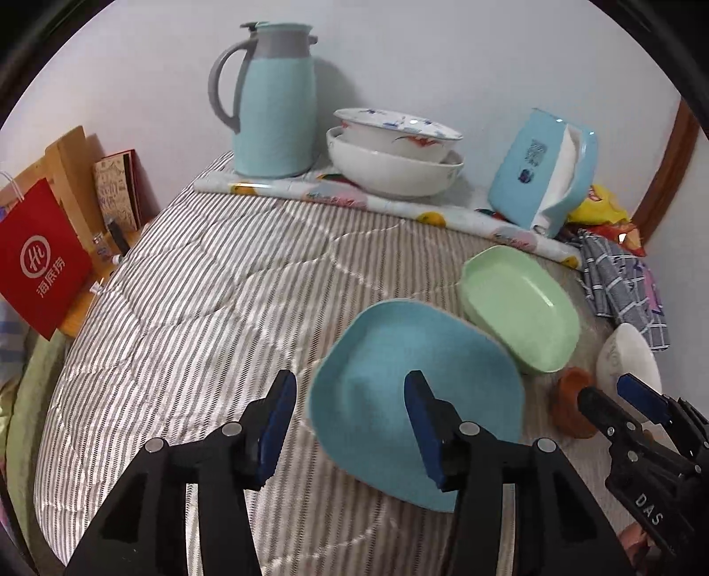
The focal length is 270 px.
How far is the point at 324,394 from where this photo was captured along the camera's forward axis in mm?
158

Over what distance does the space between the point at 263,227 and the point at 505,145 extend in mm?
445

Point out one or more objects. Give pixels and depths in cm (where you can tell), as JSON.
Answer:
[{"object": "green square plate", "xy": [521, 306], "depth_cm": 26.6}, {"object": "white bowl", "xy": [627, 355]}, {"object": "blue tissue box", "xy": [541, 173], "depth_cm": 28.3}, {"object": "blue square plate", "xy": [374, 384]}, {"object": "red bag", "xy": [40, 257]}, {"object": "teal jug", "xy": [275, 102], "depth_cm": 26.8}]

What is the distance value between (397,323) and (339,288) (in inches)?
2.77

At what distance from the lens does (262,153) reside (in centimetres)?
32.0

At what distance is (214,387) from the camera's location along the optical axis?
180 millimetres

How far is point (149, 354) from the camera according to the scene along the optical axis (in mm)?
185

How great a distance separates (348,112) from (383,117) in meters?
0.070

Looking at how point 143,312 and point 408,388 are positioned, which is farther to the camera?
point 143,312

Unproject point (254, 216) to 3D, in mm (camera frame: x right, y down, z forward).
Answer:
(-116, -110, 302)

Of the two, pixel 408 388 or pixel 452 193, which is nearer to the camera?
pixel 408 388

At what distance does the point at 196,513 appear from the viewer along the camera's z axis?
0.387 ft

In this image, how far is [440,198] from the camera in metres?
0.380

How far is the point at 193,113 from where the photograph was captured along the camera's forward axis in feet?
1.212

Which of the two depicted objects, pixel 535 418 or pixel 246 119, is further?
pixel 246 119

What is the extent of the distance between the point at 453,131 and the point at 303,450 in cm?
43.0

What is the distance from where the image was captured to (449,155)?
1.113 feet

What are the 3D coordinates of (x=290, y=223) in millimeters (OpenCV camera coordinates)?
(-70, -98, 300)
